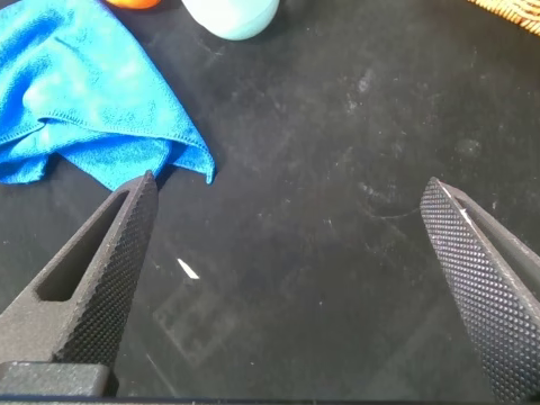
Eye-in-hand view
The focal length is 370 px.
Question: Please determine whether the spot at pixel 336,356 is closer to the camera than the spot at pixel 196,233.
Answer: Yes

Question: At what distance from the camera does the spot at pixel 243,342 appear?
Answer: I'd say 24.1cm.

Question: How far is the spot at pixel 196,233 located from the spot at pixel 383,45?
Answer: About 18.8cm, straight-line.

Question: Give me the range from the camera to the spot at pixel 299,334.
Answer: Around 23.3cm.

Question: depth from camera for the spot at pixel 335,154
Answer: The depth is 25.1cm.

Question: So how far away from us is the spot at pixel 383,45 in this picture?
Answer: Maybe 25.8cm.

